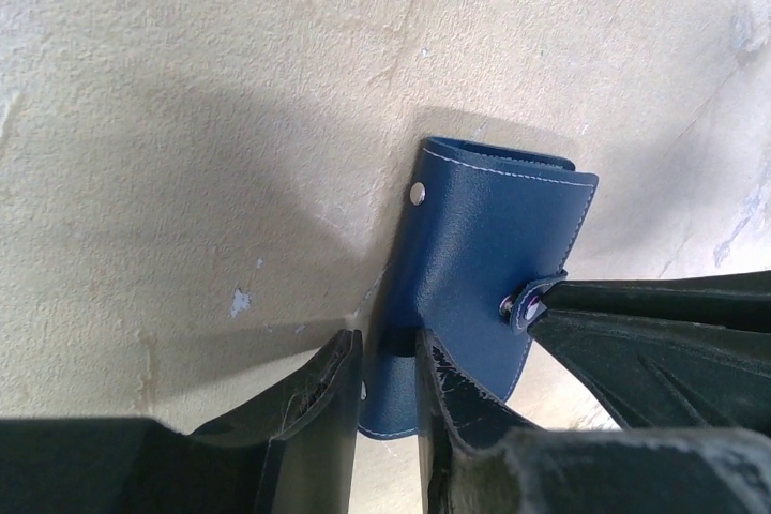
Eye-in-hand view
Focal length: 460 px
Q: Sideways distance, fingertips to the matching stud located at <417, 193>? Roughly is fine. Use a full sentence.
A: The lateral move that lines the hand up with the matching stud located at <417, 193> is 1 centimetre right.
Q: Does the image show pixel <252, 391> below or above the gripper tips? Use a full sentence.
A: Pixel <252, 391> appears below the gripper tips in the image.
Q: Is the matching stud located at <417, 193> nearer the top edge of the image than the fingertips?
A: Yes.
